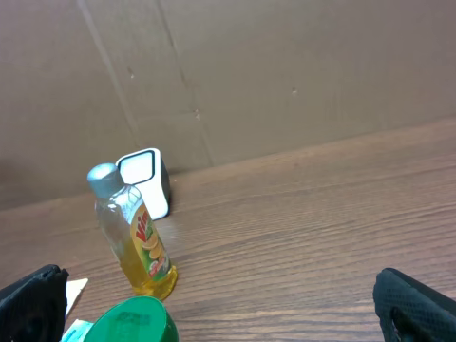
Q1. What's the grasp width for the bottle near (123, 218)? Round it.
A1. ~2 inches

